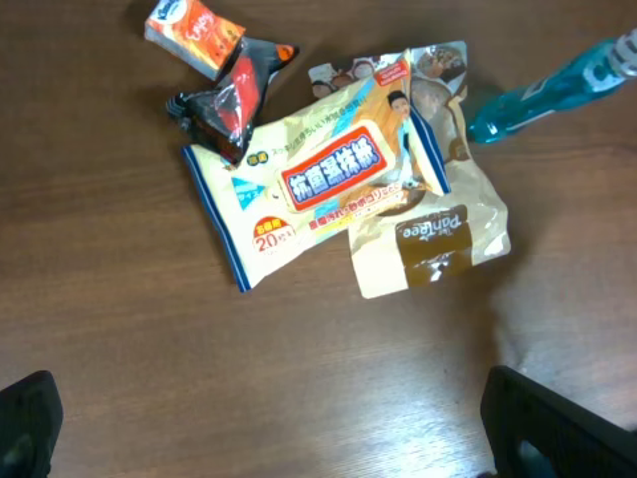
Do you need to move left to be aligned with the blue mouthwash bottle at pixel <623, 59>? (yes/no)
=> No
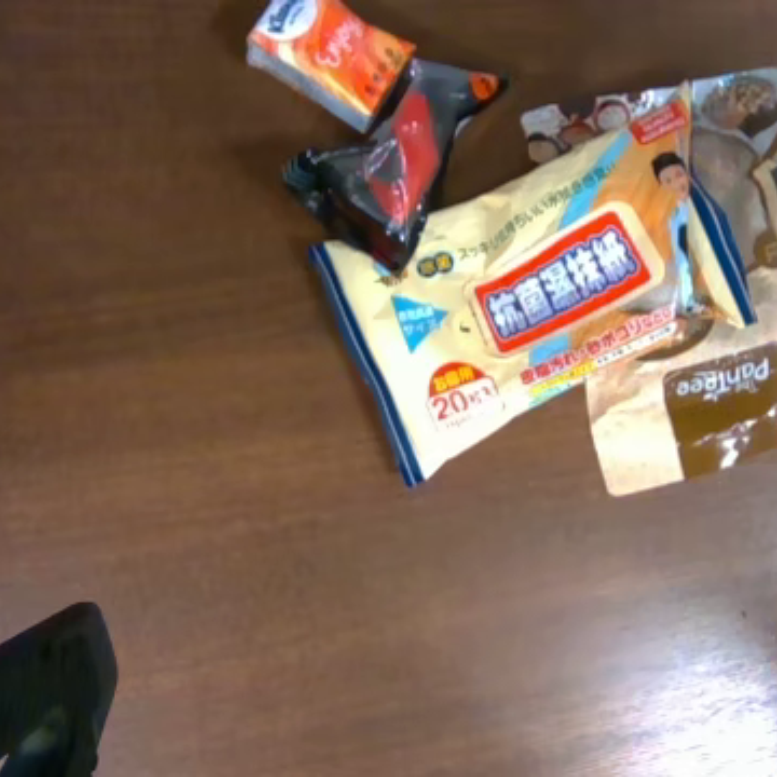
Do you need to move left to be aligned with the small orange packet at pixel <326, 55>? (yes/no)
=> Yes
